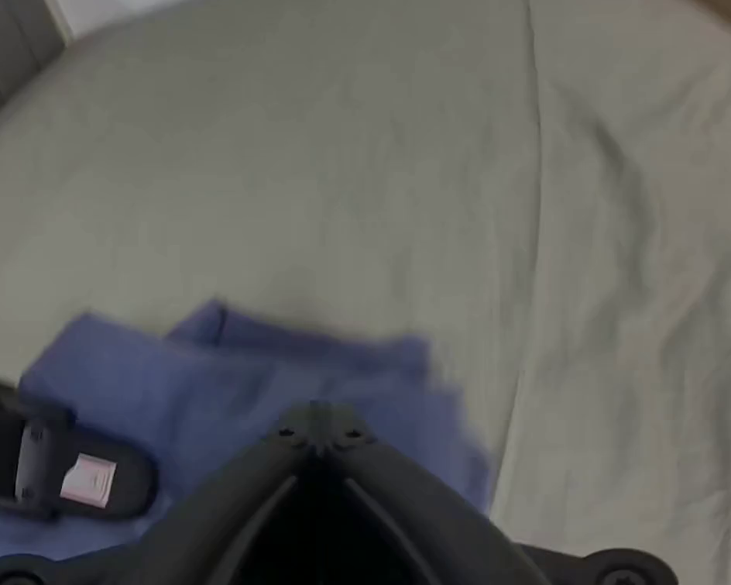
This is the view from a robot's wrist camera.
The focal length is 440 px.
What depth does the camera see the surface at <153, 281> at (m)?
Approximately 0.318 m

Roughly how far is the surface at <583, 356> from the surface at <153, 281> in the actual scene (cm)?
Approximately 30.5 cm

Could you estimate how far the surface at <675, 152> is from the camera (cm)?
Approximately 31.7 cm

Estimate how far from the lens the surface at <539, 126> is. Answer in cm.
Approximately 36.0 cm

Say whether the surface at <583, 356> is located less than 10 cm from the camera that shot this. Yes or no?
No

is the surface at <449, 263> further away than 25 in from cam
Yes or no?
No

